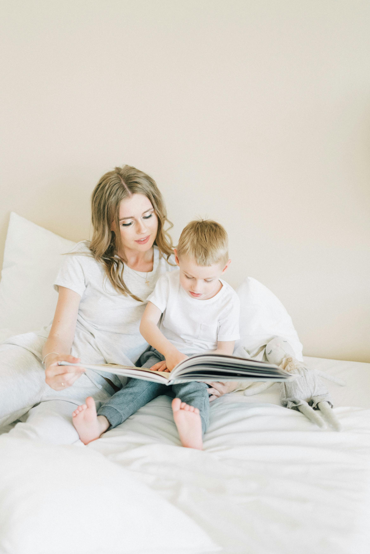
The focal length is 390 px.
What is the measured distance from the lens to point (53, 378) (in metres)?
0.96

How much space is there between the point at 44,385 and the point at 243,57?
1336 mm

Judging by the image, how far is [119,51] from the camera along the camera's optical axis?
1594 millimetres

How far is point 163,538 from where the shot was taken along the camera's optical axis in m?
0.54

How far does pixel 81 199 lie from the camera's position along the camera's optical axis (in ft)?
5.78

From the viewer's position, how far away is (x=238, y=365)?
32.7 inches

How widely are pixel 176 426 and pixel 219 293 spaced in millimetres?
440

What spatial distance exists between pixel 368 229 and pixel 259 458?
0.98 m

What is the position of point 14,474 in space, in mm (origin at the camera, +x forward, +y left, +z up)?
(581, 254, -294)

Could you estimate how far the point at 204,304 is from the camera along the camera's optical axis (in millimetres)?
1251

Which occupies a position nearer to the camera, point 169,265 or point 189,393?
point 189,393

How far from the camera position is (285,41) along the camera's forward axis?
142 cm

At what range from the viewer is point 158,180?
164 cm

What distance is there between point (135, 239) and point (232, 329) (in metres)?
0.43

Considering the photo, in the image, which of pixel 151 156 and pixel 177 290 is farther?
pixel 151 156

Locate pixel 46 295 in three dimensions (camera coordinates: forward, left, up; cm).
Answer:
(161, 57, -8)

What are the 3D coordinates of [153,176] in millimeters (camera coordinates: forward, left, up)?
(1641, 133, 420)

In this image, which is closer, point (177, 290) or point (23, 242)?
point (177, 290)

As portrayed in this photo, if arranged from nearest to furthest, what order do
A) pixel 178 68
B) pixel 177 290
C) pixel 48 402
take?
pixel 48 402
pixel 177 290
pixel 178 68

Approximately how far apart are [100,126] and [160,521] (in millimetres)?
1516

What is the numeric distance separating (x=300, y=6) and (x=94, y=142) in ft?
3.06

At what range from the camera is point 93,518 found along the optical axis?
0.53 m

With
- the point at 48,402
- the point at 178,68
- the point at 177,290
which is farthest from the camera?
the point at 178,68
